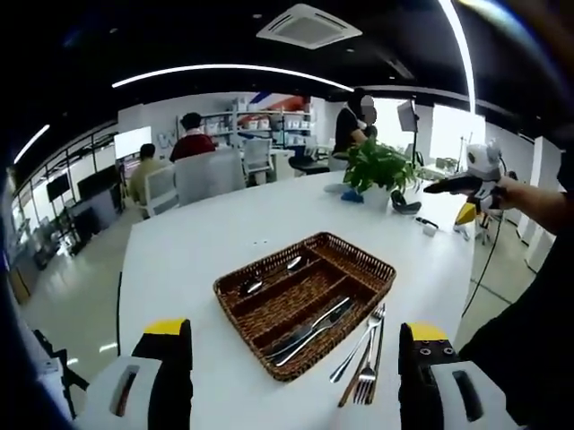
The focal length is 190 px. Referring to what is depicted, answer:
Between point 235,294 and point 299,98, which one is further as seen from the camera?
point 299,98

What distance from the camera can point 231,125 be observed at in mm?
3857

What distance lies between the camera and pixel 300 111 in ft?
15.535

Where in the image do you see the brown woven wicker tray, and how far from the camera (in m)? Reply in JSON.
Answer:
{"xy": [364, 261], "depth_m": 0.468}

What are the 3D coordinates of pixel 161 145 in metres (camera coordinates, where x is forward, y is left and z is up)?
(3.230, 3.161, 2.016)

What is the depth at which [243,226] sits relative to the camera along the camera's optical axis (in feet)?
2.274

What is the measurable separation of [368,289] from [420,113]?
5.750 m

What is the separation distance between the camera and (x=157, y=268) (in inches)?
18.30

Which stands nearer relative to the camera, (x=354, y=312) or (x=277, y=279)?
(x=354, y=312)

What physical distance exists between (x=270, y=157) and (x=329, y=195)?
7.091ft

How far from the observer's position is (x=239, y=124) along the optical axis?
3.946m

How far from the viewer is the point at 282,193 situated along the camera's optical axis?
1.006 metres

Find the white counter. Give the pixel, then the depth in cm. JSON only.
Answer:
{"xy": [206, 242], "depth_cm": 59.4}

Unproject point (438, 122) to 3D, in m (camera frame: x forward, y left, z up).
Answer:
(3.302, -3.707, 2.890)

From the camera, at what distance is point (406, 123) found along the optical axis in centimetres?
163.2

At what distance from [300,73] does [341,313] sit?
457.5 cm

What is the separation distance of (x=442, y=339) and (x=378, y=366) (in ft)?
0.884

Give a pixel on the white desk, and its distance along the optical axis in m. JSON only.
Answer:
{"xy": [223, 233], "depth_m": 0.645}

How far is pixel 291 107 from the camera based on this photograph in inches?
177.91

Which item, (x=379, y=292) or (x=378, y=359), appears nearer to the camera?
(x=378, y=359)
